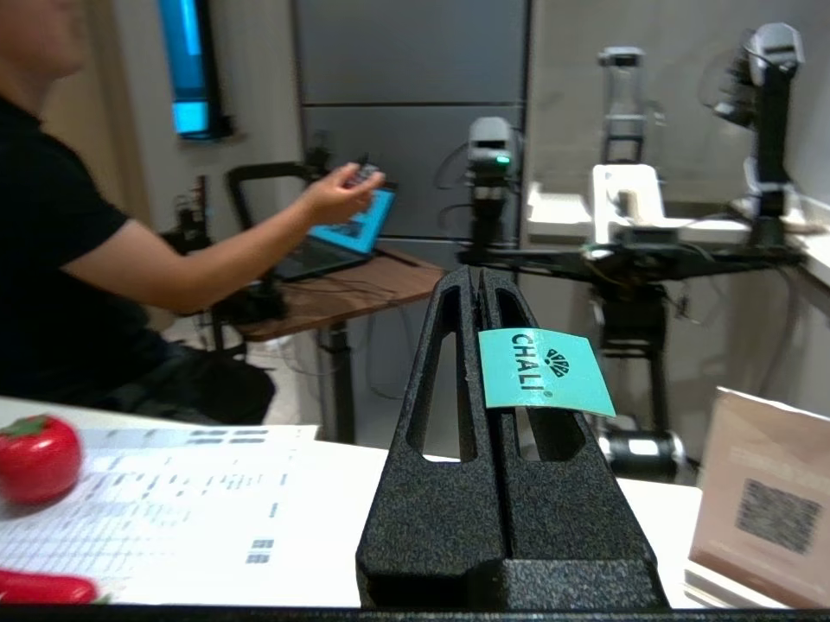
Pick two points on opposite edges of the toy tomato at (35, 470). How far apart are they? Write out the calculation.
Actual span: about 7.7 cm
Edge pixels: (24, 419), (43, 501)
Apparent span = sqrt((43 - 24)^2 + (501 - 419)^2) = 84 px
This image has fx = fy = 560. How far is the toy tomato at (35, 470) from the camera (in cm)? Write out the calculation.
Depth = focal length * actual span / apparent span = 560 * 7.7 / 84 = 51.3 cm
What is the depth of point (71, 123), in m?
1.752
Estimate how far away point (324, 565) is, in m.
0.443
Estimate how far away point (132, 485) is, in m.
0.531
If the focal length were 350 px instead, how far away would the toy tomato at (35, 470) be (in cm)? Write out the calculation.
Depth = focal length * actual span / apparent span = 350 * 7.7 / 84 = 32.1 cm
